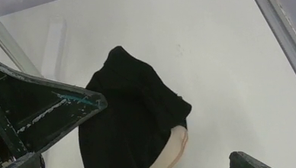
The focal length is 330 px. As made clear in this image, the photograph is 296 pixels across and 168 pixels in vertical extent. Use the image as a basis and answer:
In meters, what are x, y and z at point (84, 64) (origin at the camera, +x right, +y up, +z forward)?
(-0.122, 0.037, 0.642)

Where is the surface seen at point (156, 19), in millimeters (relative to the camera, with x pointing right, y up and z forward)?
(17, 128, 683)

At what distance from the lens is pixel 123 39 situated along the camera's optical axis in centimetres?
66.4

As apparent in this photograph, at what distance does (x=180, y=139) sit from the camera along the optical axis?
31.7cm

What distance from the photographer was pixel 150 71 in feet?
0.97

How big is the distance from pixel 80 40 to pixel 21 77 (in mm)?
454

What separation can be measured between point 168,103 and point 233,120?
0.26 meters

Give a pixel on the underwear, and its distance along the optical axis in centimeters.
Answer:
(124,151), 28.3 centimeters

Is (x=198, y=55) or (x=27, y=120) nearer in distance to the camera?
(x=27, y=120)

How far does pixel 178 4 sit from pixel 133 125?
45.5 cm

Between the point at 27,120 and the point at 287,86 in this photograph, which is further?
the point at 287,86

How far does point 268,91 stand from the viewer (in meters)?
0.55

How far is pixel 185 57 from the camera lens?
614 millimetres

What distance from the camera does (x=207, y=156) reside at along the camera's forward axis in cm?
49.7

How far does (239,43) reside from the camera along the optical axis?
61.4cm

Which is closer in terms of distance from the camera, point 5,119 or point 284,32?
point 5,119

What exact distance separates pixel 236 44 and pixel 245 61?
4.2cm

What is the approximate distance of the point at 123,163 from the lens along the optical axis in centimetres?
28.2
